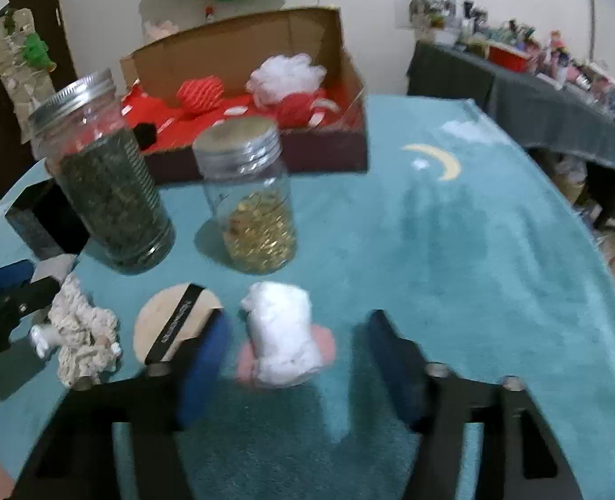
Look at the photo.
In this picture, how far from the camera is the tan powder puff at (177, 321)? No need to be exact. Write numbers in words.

twelve centimetres

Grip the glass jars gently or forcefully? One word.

Gently

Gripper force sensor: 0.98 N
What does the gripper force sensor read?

The gripper force sensor reads 0.98 N.

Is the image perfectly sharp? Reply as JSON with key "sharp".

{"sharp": false}

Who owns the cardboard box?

I can't tell from the photo who owns the box.

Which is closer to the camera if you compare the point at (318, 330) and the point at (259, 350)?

the point at (259, 350)

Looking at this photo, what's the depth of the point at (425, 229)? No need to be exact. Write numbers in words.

seventeen centimetres

